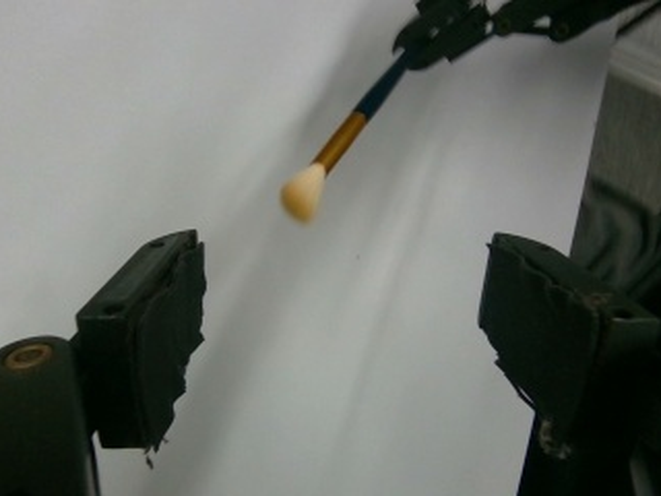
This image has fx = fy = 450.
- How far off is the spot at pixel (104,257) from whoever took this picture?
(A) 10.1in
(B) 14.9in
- (A)
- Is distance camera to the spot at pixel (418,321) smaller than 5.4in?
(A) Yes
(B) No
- (B)
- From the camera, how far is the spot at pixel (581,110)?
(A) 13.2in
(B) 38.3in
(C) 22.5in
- (A)
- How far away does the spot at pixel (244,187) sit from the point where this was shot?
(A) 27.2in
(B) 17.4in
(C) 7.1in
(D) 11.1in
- (D)
